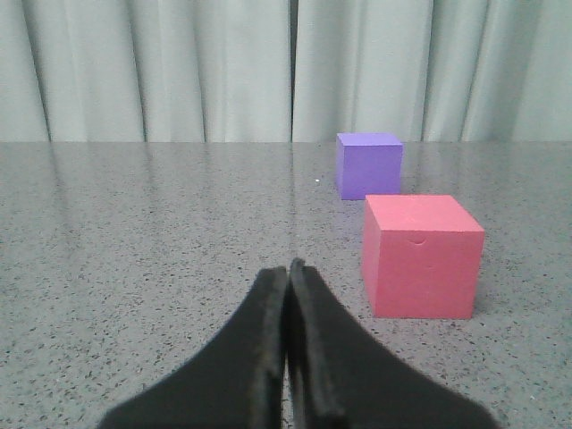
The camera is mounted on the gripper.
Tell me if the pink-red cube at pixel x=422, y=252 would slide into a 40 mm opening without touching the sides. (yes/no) No.
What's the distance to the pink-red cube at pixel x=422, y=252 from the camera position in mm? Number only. 253
